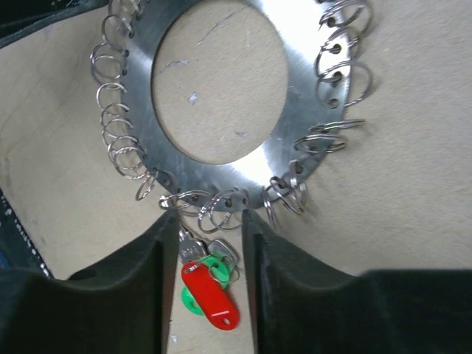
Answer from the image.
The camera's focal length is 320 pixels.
Can you tell me the distance from the gripper's fingers to the red-headed key? No need to be exact.
The red-headed key is 7 centimetres away.
